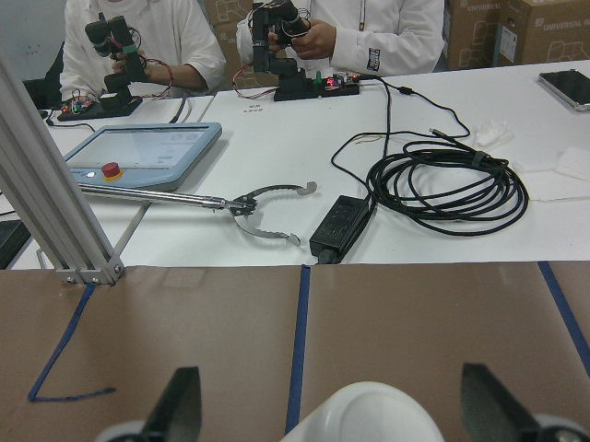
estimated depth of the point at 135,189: 27.6 in
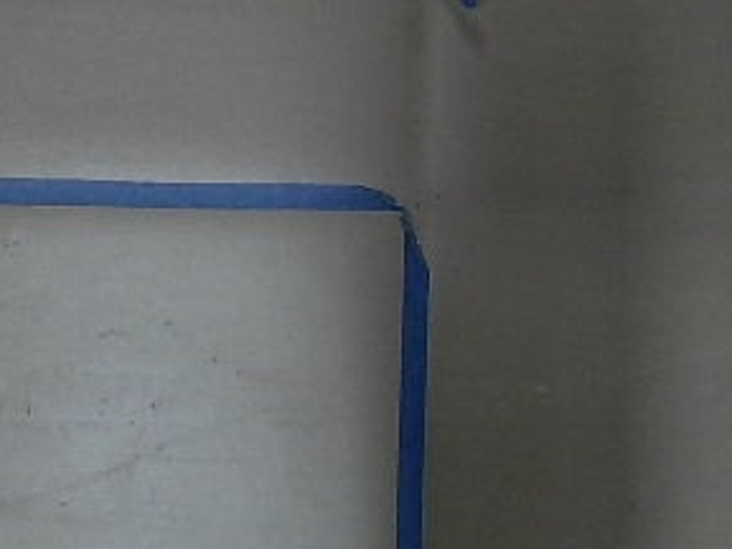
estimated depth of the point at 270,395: 18.4 in
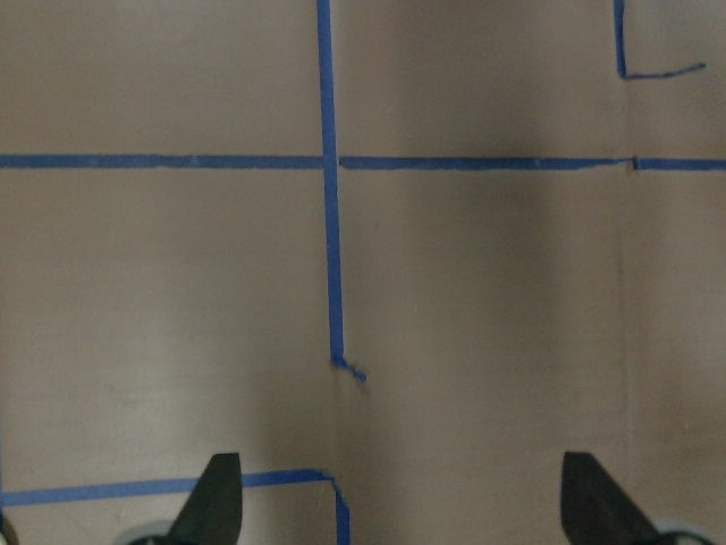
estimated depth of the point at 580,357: 16.8 in
